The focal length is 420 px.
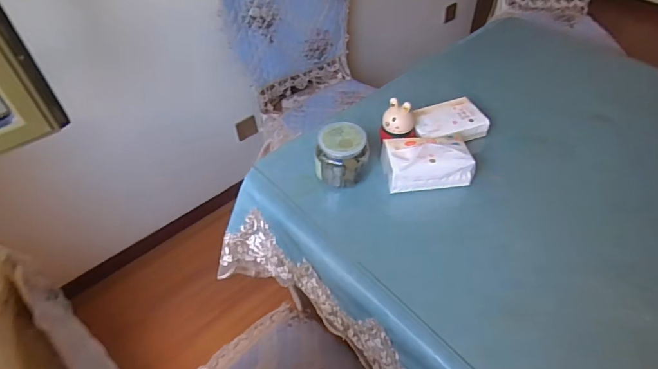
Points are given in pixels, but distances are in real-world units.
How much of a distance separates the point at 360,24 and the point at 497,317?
1.769 meters

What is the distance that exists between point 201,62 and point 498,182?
3.753 ft

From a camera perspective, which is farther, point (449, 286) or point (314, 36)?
point (314, 36)

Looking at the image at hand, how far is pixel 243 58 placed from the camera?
1.370 metres

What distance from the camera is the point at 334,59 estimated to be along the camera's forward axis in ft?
5.262

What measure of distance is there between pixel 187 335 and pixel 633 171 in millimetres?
1393

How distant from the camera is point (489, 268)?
764mm

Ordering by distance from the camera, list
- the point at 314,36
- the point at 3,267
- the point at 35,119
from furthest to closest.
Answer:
1. the point at 314,36
2. the point at 35,119
3. the point at 3,267

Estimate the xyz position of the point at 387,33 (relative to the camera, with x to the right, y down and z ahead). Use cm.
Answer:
(30.4, -78.3, 216.0)

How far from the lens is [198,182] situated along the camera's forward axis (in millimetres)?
1677

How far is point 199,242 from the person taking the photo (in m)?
1.638

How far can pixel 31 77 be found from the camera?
69.0 cm

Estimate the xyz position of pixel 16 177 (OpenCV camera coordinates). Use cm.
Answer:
(-88.0, -1.9, 117.8)

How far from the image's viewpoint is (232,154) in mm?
1686

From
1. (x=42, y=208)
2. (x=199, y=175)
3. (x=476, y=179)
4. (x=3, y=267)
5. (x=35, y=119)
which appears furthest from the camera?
(x=199, y=175)

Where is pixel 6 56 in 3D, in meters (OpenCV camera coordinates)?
(-0.499, -0.198, 0.646)

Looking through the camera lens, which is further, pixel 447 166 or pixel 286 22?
pixel 286 22

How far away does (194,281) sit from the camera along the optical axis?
159.2cm

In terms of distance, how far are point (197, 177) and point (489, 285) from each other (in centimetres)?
124.5

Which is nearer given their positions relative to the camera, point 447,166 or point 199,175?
point 447,166

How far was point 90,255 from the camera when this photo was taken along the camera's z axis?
1456 millimetres

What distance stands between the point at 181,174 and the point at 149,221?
214 millimetres

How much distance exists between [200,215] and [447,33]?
157.9cm
